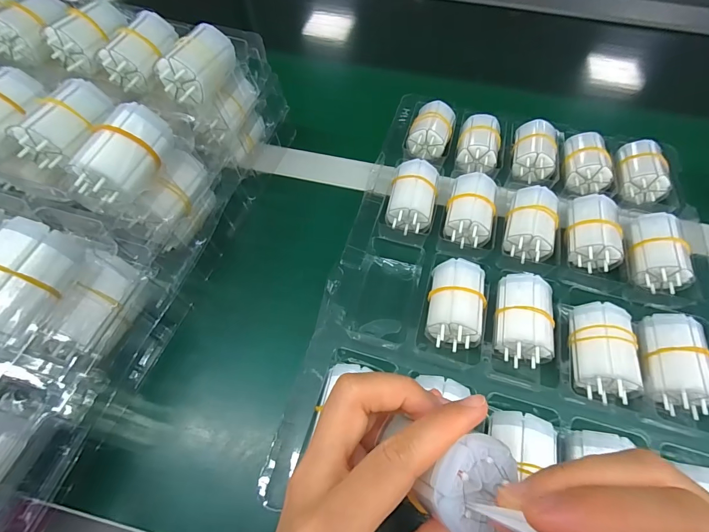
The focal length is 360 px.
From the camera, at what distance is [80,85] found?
0.24m

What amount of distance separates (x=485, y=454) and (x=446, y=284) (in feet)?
0.46

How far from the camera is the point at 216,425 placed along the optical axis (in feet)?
0.81

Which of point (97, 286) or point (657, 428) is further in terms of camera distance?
point (657, 428)

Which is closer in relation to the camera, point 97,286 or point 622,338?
point 97,286

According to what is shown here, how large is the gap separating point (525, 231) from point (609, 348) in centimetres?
10.2

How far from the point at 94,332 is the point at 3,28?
0.837 ft

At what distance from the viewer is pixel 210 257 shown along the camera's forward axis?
0.30 m

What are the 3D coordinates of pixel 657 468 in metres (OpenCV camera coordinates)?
(0.098, 0.065, 0.118)

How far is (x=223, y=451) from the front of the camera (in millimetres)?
238

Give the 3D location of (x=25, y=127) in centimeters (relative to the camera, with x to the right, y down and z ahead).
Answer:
(-19.7, -8.3, 21.9)

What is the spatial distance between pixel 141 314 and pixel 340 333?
13.9 centimetres

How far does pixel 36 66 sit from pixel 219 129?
154mm

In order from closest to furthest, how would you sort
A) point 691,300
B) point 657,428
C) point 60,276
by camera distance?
point 60,276 < point 657,428 < point 691,300

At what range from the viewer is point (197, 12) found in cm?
109.0

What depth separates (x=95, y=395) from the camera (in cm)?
22.6

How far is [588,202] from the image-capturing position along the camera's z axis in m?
0.31

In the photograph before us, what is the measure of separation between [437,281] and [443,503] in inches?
6.46

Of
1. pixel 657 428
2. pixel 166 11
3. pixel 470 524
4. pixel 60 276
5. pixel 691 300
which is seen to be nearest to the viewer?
pixel 470 524

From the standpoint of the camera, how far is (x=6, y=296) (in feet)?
0.57

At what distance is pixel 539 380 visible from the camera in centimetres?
26.4

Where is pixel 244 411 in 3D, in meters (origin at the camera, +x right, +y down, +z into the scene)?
(-0.077, 0.101, 0.253)

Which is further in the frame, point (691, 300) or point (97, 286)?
point (691, 300)
